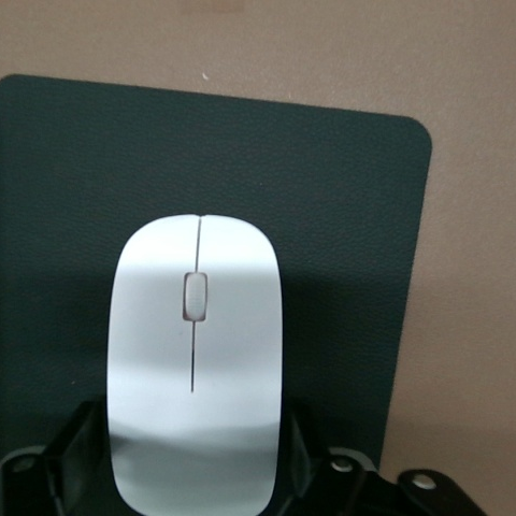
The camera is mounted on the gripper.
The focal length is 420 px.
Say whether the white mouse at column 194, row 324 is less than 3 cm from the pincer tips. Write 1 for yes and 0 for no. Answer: 0
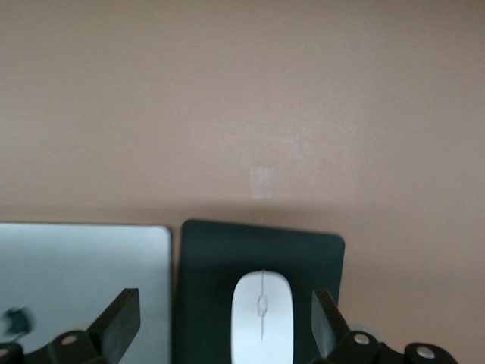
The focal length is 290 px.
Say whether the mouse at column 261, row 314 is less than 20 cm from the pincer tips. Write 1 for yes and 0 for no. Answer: 1
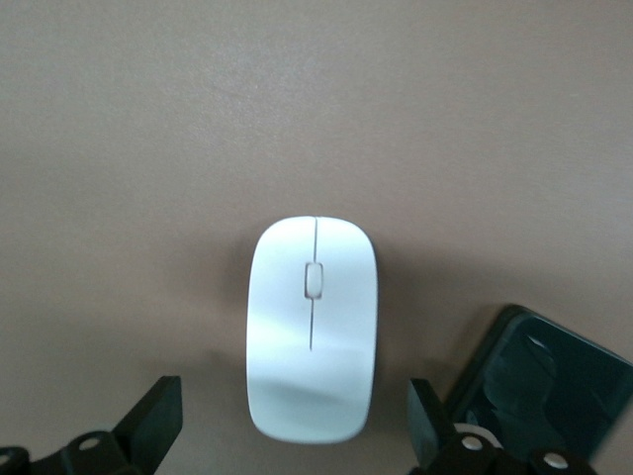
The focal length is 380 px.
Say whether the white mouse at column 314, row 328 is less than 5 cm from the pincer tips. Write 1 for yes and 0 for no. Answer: 1
